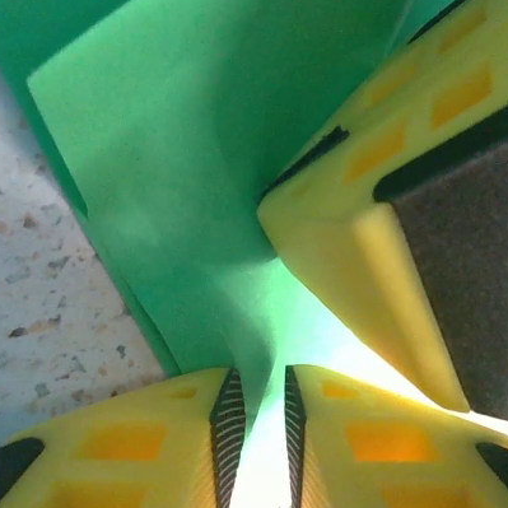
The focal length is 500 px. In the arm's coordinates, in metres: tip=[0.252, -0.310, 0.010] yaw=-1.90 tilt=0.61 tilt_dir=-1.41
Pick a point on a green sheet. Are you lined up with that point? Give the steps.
Green sheet: pixel (181, 103)
Where the gripper would land if lowered vertically: (252, 383)
Error right in the image ≈ -0.014 m
Error up in the image ≈ 0.051 m
Image right, in the arm's axes = (cos(yaw), sin(yaw)) = (cos(-1.90), sin(-1.90)) = (-0.323, -0.946)
Image up, in the arm's axes = (-sin(yaw), cos(yaw)) = (0.946, -0.323)
Move = error right × image right + error up × image up = -0.014 × (-0.323, -0.946) + 0.051 × (0.946, -0.323) = (0.053, -0.003) m
New position = tip + move = (0.252, -0.310) + (0.053, -0.003) = (0.305, -0.313) m
Length of the move = √(0.053² + (-0.003)²) = 0.053 m
Lined up (within 0.02 m)? 0.053 ≥ 0.02, so no
